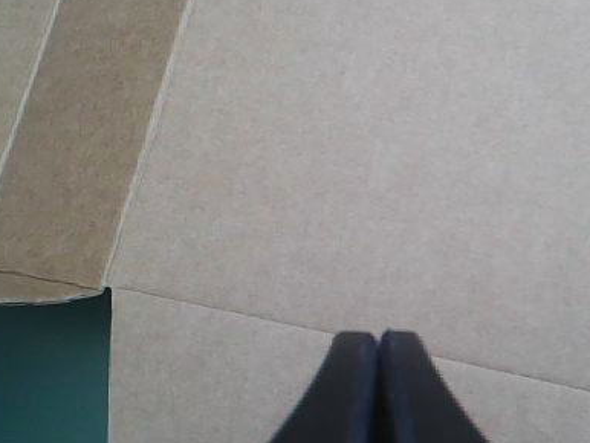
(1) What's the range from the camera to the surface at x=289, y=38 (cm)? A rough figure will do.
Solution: 29 cm, roughly.
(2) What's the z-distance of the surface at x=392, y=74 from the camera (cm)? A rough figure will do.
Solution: Looks like 28 cm.
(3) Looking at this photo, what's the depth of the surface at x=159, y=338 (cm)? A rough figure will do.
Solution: Maybe 28 cm.
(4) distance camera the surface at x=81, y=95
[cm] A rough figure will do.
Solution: Roughly 32 cm.
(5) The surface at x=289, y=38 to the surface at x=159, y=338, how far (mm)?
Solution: They're about 123 mm apart.
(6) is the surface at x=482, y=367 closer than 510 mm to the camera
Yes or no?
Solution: Yes.
